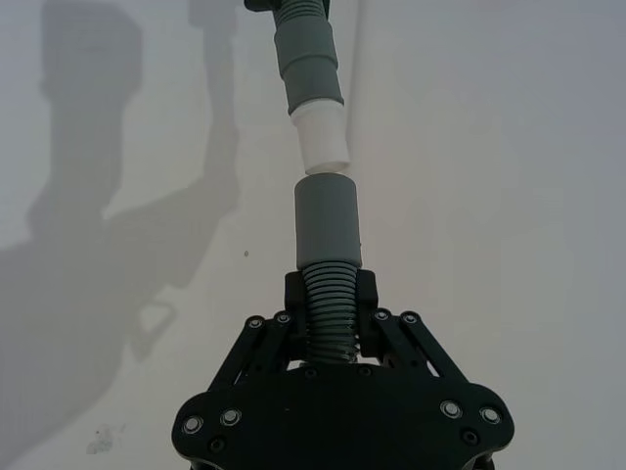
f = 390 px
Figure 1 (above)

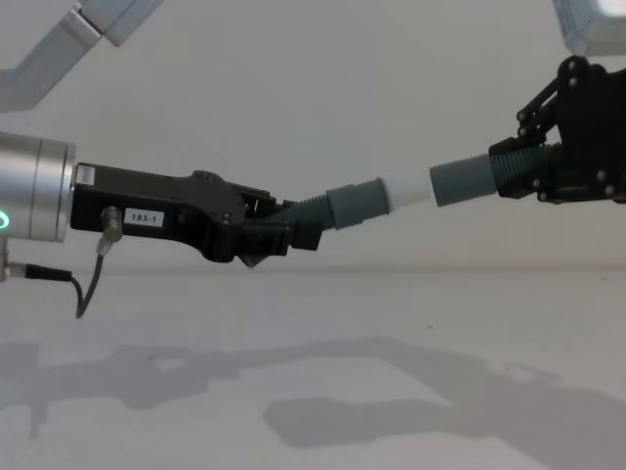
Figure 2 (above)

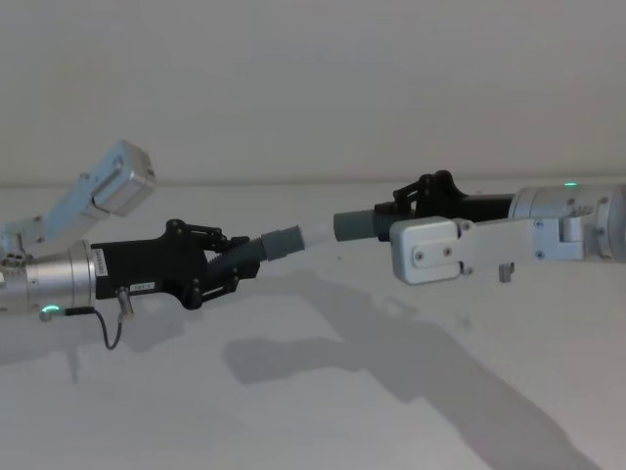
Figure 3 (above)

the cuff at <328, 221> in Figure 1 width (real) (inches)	1.1
